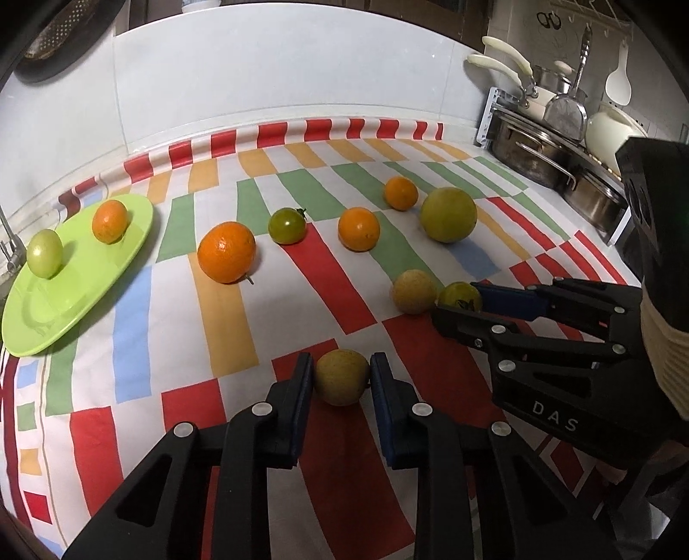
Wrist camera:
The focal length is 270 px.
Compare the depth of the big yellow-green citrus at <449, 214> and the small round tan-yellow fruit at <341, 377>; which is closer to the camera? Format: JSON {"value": "small round tan-yellow fruit"}
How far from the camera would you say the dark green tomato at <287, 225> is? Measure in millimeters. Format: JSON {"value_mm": 186}
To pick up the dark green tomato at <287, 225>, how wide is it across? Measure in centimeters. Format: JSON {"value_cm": 2.9}
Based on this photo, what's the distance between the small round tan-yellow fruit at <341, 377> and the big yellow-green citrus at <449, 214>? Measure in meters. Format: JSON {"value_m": 0.156}
